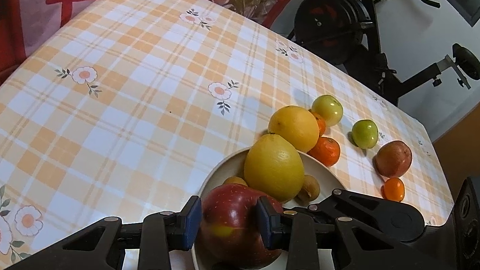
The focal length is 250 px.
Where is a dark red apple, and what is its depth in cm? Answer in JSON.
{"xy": [229, 231], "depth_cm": 14.4}
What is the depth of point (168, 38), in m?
0.342
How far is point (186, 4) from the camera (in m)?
0.429
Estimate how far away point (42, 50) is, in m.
0.238
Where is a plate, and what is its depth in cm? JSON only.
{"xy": [231, 166], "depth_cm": 22.7}
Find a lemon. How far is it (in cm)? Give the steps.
Pixel: (274, 166)
Edge pixels: (248, 153), (303, 180)
Size in the image = sqrt((303 - 248)**2 + (180 - 153)**2) = 61 px
Real size ~ 5.5 cm
Depth = focal length * real size / size in the image = 250 * 5.5 / 61 = 22.5 cm
